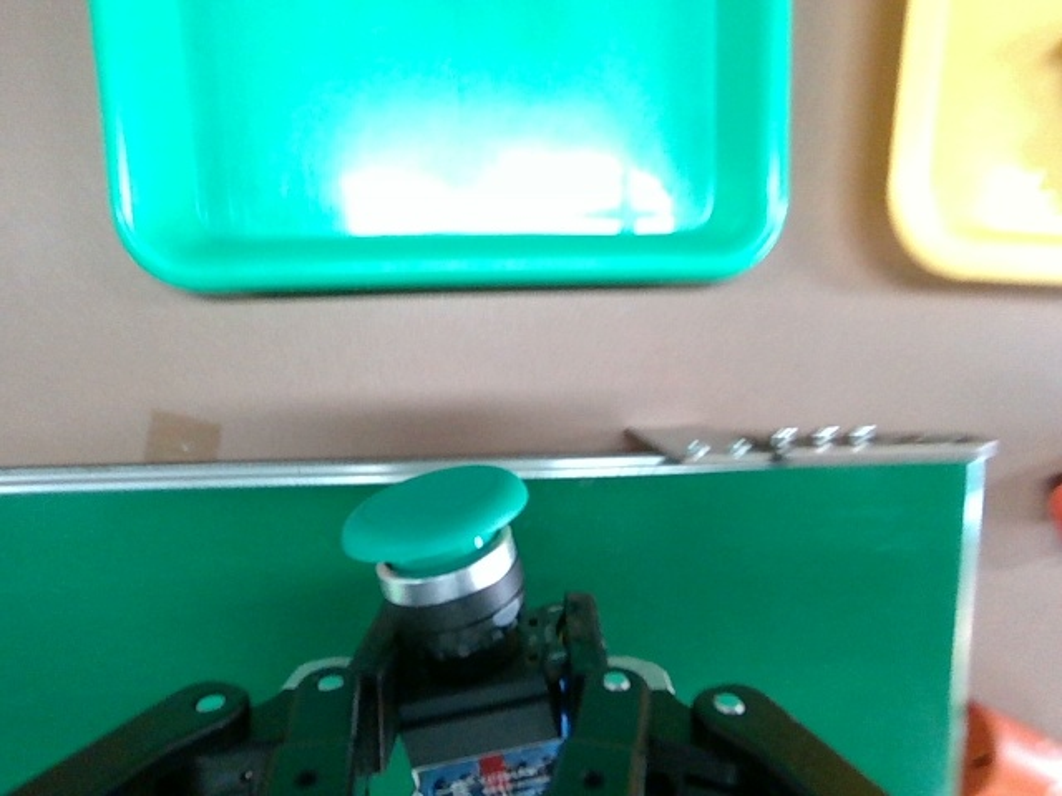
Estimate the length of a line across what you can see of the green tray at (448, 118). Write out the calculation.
True span ≈ 25.4 cm
Edge pixels: (105, 147), (789, 147)
Span in pixels = 789 - 105 = 684 px
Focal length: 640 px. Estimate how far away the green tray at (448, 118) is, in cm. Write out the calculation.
Distance from the camera = focal length · true span / span in pixels = 640 · 25.4 / 684 = 23.8 cm
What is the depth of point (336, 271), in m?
0.24
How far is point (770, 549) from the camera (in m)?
0.22
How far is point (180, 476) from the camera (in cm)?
20.4
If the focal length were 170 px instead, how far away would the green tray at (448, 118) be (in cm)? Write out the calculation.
Distance from the camera = focal length · true span / span in pixels = 170 · 25.4 / 684 = 6.3 cm
